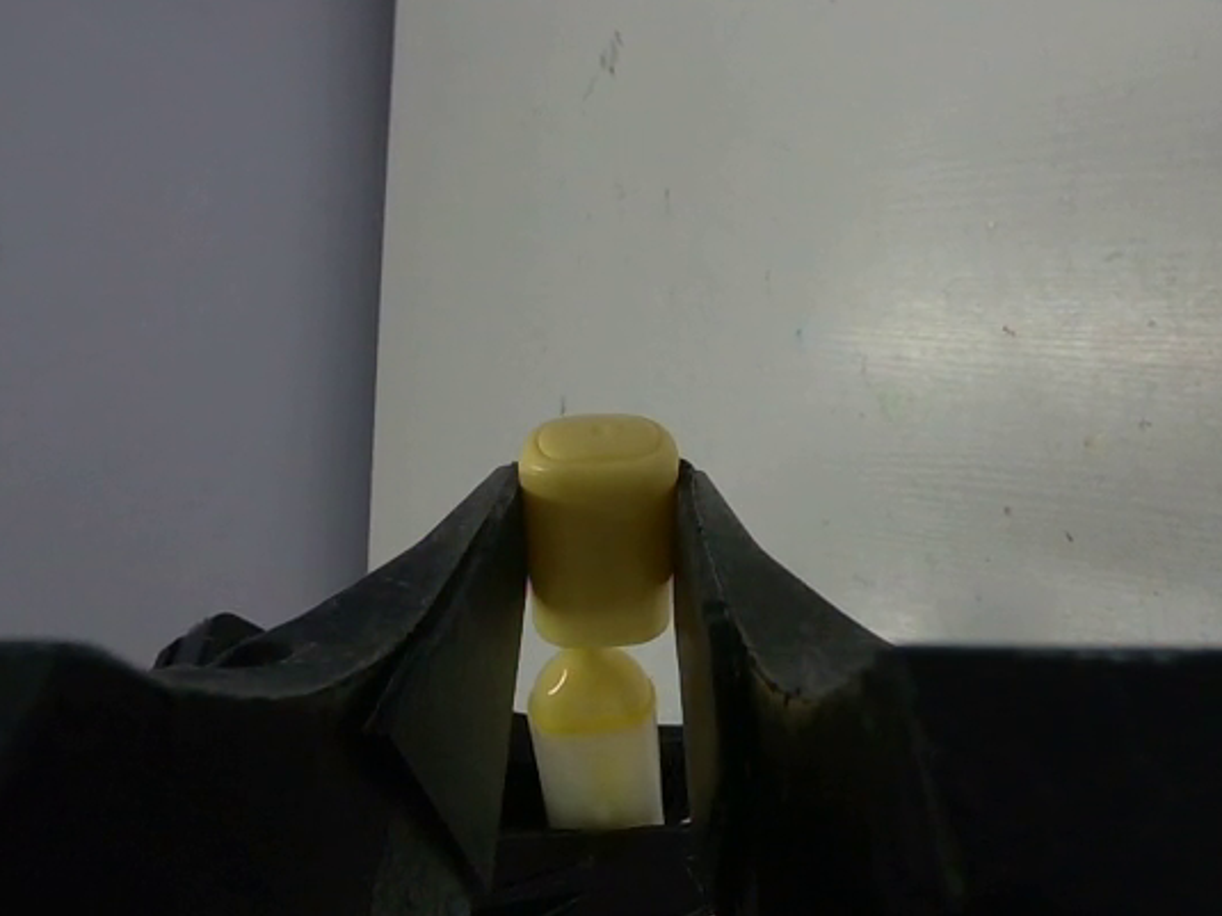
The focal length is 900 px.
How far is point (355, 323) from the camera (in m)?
0.750
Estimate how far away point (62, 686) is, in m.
0.034
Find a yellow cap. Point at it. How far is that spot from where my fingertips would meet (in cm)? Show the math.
Where the fingertips would meet: pixel (601, 492), depth ~ 14.9 cm
Yellow cap: pixel (597, 476), depth ~ 13.2 cm
Forward = object depth - fingertip depth = 13.2 - 14.9 = -1.7 cm
Right of the fingertips ~ 0.0 cm
Down from the fingertips ~ -0.4 cm
Total distance = sqrt(forward**2 + right**2 + down**2) = sqrt((-1.7)**2 + 0.0**2 + (-0.4)**2) = 1.7 cm
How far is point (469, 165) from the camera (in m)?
0.638
